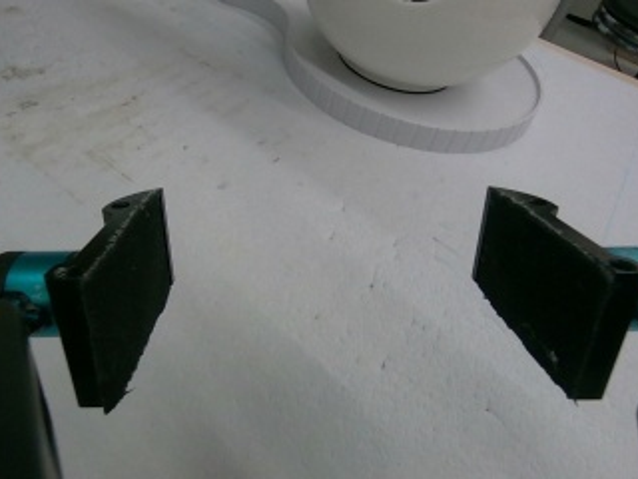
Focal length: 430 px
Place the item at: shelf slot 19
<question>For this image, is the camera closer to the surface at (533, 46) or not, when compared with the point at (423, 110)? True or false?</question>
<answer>False</answer>
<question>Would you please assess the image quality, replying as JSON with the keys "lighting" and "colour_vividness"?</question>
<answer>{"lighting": "soft and somewhat dim", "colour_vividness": "mostly muted"}</answer>
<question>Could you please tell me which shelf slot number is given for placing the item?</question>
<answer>The item should go in shelf slot 19.</answer>
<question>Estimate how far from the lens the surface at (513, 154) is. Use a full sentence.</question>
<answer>The estimated depth of the surface at (513, 154) from the camera is 256 millimetres.</answer>
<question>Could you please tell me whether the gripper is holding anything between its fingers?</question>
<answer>No, there is nothing held between the fingers.</answer>
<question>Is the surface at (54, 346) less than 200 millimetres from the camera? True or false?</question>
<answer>True</answer>
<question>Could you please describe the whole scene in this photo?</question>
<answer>Two black gripper fingers with teal mounts reach in from the left and right sides, with an open gap between them. Below them is a whitish surface with scuffs and small marks. Towards the top, a rounded white object sits on a pale base with a ridged edge.</answer>
